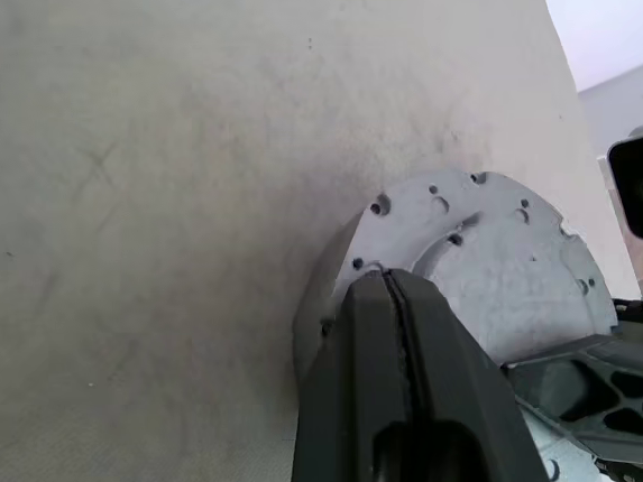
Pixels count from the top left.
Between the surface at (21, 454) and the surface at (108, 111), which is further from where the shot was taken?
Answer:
surface at (108, 111)
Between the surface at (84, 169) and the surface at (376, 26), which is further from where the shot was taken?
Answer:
surface at (376, 26)
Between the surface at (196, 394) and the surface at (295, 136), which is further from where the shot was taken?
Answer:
surface at (295, 136)
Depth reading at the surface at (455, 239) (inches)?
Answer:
4.7
